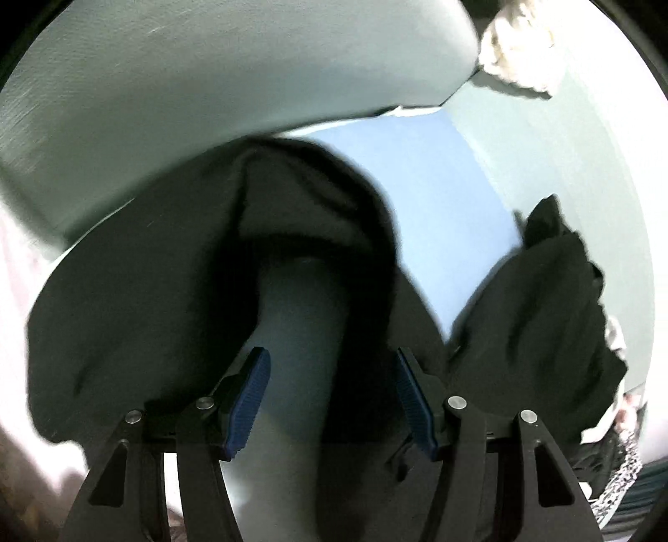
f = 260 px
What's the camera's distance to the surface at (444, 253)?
It's roughly 9.8 in from the lens.
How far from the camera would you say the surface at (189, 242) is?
That's 4.8 in.
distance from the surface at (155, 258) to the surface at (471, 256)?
I get 12.1 in.
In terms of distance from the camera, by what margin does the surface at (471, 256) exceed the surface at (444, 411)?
8.1 in behind.
